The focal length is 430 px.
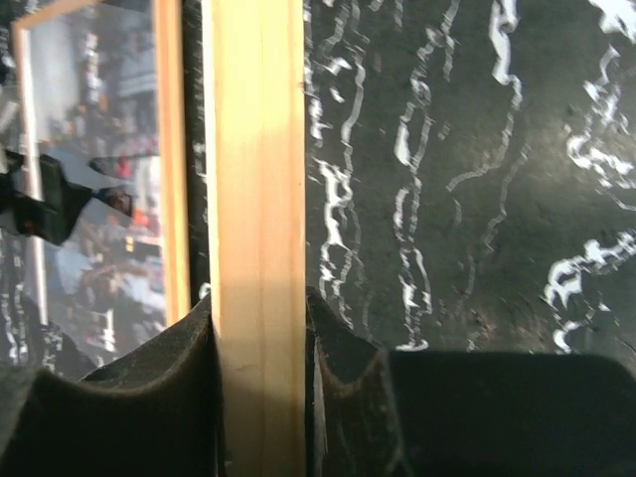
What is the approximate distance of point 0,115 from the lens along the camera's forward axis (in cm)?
33.2

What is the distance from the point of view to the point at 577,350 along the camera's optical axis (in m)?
0.252

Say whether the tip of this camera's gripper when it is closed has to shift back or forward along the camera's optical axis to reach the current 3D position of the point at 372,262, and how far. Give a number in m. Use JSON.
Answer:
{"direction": "forward", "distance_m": 0.165}

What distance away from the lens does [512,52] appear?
25.5 centimetres

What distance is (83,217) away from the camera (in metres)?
0.497

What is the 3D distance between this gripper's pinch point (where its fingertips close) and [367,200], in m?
0.177

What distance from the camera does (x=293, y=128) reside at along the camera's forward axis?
98 mm

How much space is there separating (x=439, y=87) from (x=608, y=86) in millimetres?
88

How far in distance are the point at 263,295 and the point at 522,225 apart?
0.210 m

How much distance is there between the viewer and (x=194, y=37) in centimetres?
38.2

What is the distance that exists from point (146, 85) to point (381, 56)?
24.7cm

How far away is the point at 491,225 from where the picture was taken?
270 millimetres

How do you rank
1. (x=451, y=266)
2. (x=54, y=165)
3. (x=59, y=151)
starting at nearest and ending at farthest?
(x=451, y=266) → (x=54, y=165) → (x=59, y=151)

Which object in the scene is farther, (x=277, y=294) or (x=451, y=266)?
(x=451, y=266)

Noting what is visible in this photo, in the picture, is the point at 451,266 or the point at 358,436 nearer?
the point at 358,436

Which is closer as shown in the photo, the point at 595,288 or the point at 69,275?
the point at 595,288

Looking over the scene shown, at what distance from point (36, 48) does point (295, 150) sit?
58.8 cm

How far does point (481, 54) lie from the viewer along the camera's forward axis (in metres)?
0.263

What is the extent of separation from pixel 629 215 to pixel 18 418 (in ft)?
0.903

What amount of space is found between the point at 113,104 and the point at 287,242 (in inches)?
16.99

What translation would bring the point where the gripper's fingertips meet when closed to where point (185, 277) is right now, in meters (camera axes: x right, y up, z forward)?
(-0.112, -0.019, 0.267)

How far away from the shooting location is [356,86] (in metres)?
0.306

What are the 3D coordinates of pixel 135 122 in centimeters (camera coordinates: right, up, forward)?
(-18.7, 11.9, 43.0)

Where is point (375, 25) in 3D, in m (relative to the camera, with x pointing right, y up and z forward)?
(0.038, 0.144, 0.295)

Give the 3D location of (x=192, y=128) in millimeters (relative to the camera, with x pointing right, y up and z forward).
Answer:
(-117, 102, 394)

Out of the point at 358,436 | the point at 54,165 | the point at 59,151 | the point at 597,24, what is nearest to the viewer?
the point at 358,436

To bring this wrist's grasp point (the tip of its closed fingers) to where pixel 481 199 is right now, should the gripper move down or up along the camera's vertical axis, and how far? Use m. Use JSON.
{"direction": "up", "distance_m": 0.043}
